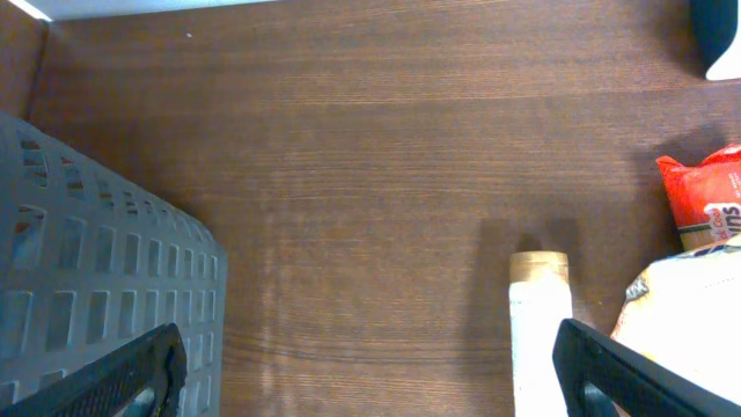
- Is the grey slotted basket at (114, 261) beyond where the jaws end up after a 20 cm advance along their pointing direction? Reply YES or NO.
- NO
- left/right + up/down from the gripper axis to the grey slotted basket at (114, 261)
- left: 15.1 cm; down: 5.2 cm
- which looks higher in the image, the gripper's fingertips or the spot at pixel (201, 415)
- the gripper's fingertips
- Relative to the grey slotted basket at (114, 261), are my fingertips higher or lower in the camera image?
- lower
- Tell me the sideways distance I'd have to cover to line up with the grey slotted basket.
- left: 15.1 cm
